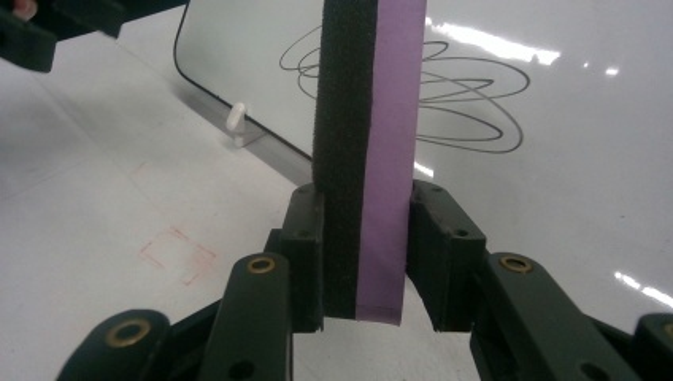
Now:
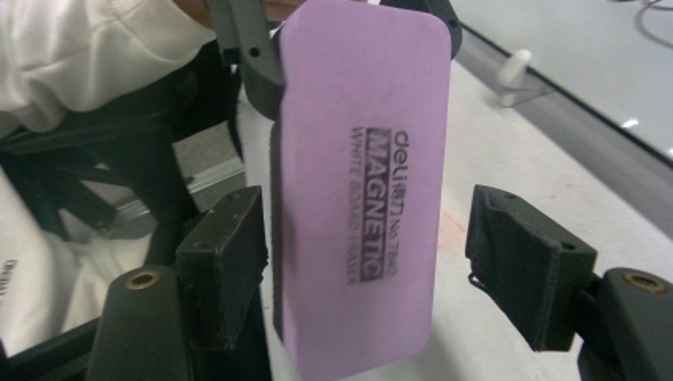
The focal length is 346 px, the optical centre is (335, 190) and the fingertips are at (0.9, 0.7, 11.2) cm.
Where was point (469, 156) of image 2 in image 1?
[214, 193]
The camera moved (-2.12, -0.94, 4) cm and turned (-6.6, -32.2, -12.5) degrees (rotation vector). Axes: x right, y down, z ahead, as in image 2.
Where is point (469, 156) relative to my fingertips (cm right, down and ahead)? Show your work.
Same point in image 1: (214, 193)
Lens distortion: small
Corrected for the turn = (214, 193) rotated by (6.6, 32.2, 12.5) degrees = (420, 148)
Parallax in x = 420 - 469 = -49 px
Pixels from centre = 420 - 335 = 85 px
Depth = (focal length × move right - pixels from centre × move ahead) / parallax = (346 × (-2.12) - 85 × 4) / (-49) = (-733.52 - 340) / (-49) = -1073.52 / (-49) = 21.9 cm
Right of the camera = (x - centre x) × depth / focal length = (469 - 335) × 21.9 / 346 = 8.5 cm
Down from the camera = (y - centre y) × depth / focal length = (156 - 190) × 21.9 / 346 = -2.2 cm
From the fingertips = (right, down, depth) - fingertips = (8.5, -2.2, 21.9) - (0.9, 0.7, 11.2) = (7.6, -2.9, 10.7) cm
Is that point where the fingertips would close? no
